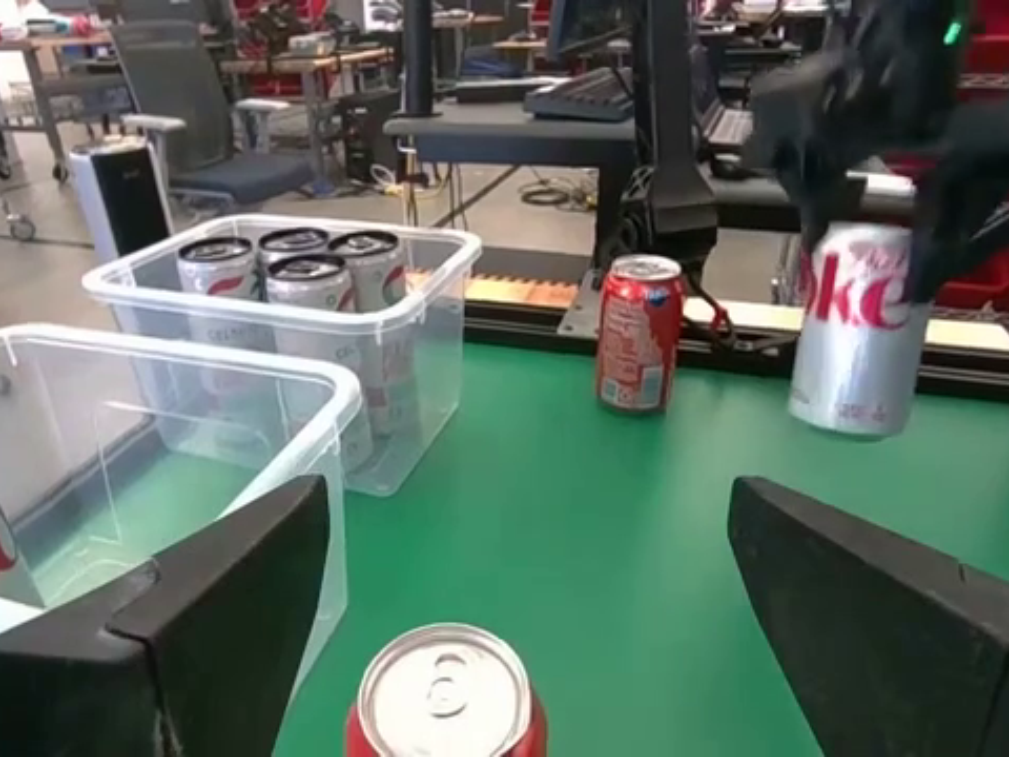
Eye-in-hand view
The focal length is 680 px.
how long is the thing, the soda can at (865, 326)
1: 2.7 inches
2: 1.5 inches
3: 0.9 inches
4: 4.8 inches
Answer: 4
